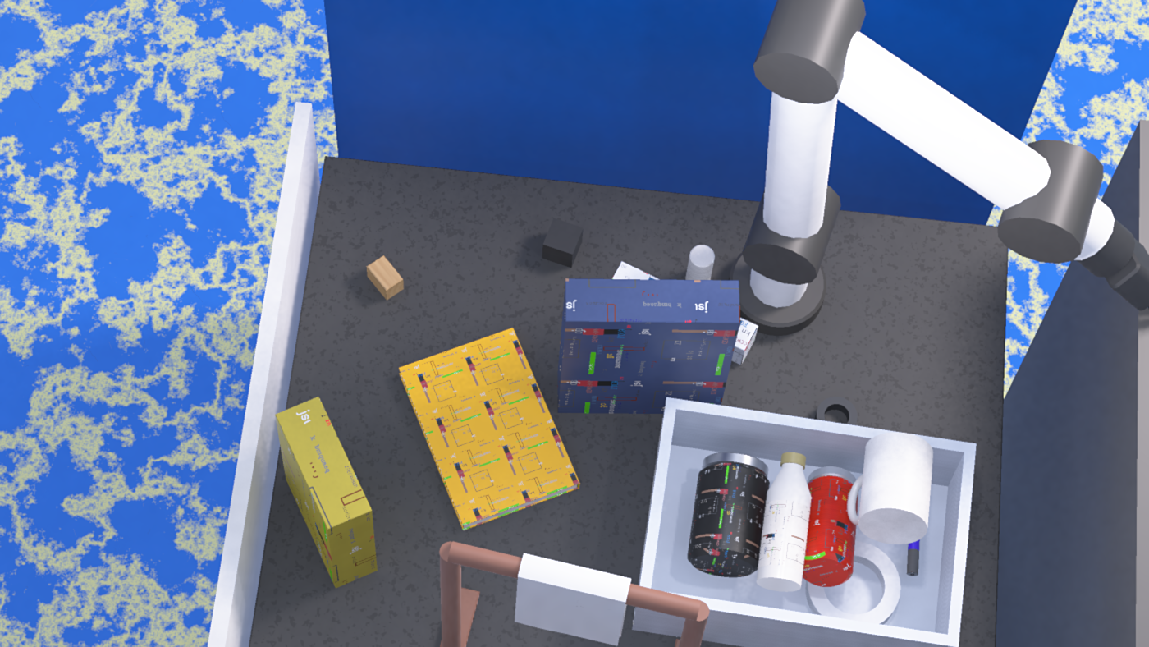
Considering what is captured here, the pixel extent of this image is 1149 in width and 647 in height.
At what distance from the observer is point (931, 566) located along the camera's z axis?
10.597 ft

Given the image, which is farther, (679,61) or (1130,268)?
(679,61)

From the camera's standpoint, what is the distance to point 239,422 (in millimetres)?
4130

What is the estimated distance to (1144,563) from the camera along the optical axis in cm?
293.1

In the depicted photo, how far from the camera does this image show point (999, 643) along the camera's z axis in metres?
3.778

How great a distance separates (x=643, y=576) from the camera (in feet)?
10.127

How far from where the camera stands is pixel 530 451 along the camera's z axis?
325.6cm

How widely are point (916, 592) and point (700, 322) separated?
1.515ft

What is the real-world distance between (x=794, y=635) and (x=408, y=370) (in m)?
0.594

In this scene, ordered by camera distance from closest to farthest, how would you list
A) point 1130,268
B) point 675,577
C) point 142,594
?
point 1130,268
point 675,577
point 142,594

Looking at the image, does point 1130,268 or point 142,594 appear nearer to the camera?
point 1130,268

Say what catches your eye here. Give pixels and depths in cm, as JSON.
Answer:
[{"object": "jar", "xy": [729, 515], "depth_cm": 315.3}, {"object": "bottle", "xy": [785, 527], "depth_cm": 310.9}]

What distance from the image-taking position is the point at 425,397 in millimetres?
3281

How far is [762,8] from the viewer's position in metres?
3.241

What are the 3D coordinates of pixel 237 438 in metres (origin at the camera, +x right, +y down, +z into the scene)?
(-0.531, 0.181, 4.119)

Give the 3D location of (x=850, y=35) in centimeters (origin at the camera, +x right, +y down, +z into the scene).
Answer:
(29.5, -30.8, 279.4)

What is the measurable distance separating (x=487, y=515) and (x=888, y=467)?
0.500 m

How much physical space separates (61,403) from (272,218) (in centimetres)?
45.9
